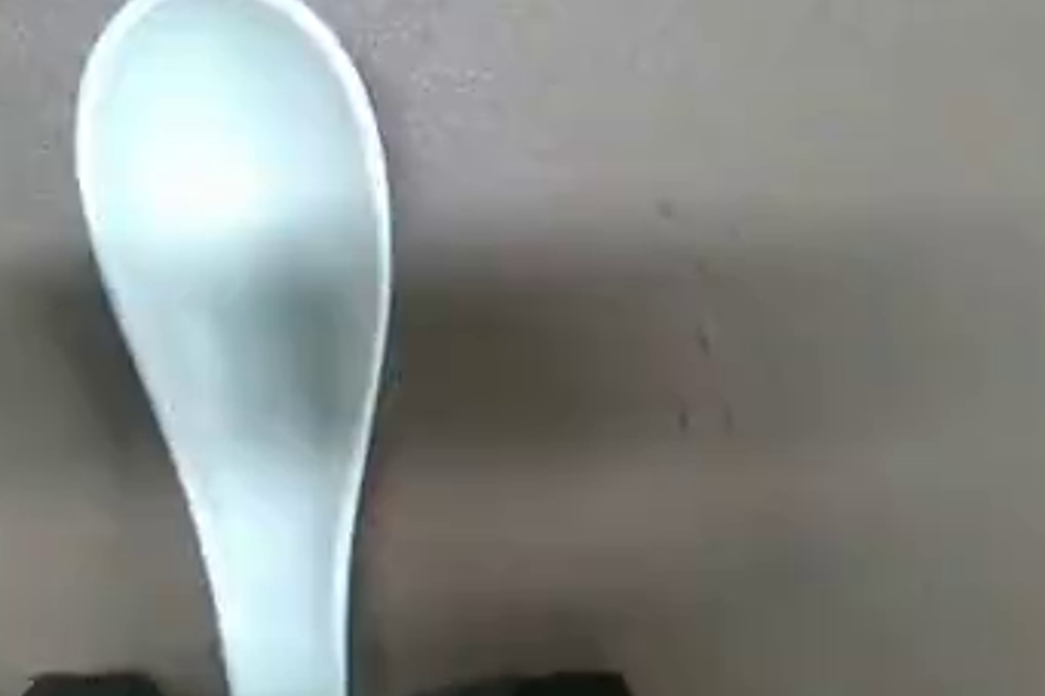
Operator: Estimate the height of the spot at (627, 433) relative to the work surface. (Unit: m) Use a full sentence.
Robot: The spot at (627, 433) is 0.000m above the work surface.
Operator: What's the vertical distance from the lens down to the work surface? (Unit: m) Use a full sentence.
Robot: The camera is 0.153m above the work surface.
